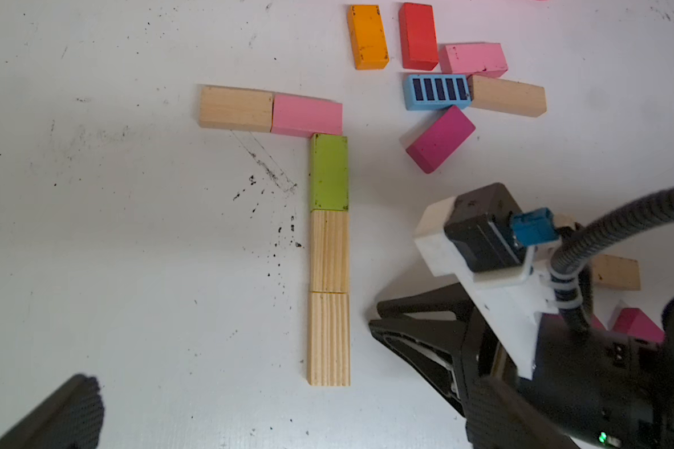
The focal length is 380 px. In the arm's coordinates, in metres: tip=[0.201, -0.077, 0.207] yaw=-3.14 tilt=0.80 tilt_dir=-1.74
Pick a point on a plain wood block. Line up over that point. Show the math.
Plain wood block: at (329, 305)
Where the gripper would land: (240, 341)
Offset right in the picture ≈ 0.063 m
Offset up in the picture ≈ 0.023 m
Picture right, in the arm's axes = (cos(yaw), sin(yaw)) = (cos(-3.14), sin(-3.14)) = (-1.000, -0.002)
Picture up, in the arm's axes = (-sin(yaw), cos(yaw)) = (0.002, -1.000)
Move = offset right × picture right + offset up × picture up = 0.063 × (-1.000, -0.002) + 0.023 × (0.002, -1.000) = (-0.063, -0.023) m
Goal = tip + move = (0.201, -0.077) + (-0.063, -0.023) = (0.138, -0.100) m
Length of the move = √((-0.063)² + (-0.023)²) = 0.067 m
Lined up before moving (within 0.02 m)? 0.067 ≥ 0.02, so no
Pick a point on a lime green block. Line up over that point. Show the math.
Lime green block: at (329, 146)
Where the gripper would land: (240, 341)
Offset right in the picture ≈ 0.066 m
Offset up in the picture ≈ 0.140 m
Picture right, in the arm's axes = (cos(yaw), sin(yaw)) = (cos(-3.14), sin(-3.14)) = (-1.000, -0.002)
Picture up, in the arm's axes = (-sin(yaw), cos(yaw)) = (0.002, -1.000)
Move = offset right × picture right + offset up × picture up = 0.066 × (-1.000, -0.002) + 0.140 × (0.002, -1.000) = (-0.066, -0.140) m
Goal = tip + move = (0.201, -0.077) + (-0.066, -0.140) = (0.135, -0.217) m
Length of the move = √((-0.066)² + (-0.140)²) = 0.155 m
Lined up before moving (within 0.02 m)? 0.155 ≥ 0.02, so no
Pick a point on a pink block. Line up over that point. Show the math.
Pink block: at (439, 142)
Where the gripper would land: (240, 341)
Offset right in the picture ≈ 0.164 m
Offset up in the picture ≈ 0.150 m
Picture right, in the arm's axes = (cos(yaw), sin(yaw)) = (cos(-3.14), sin(-3.14)) = (-1.000, -0.002)
Picture up, in the arm's axes = (-sin(yaw), cos(yaw)) = (0.002, -1.000)
Move = offset right × picture right + offset up × picture up = 0.164 × (-1.000, -0.002) + 0.150 × (0.002, -1.000) = (-0.164, -0.150) m
Goal = tip + move = (0.201, -0.077) + (-0.164, -0.150) = (0.037, -0.227) m
Length of the move = √((-0.164)² + (-0.150)²) = 0.222 m
Lined up before moving (within 0.02 m)? 0.222 ≥ 0.02, so no
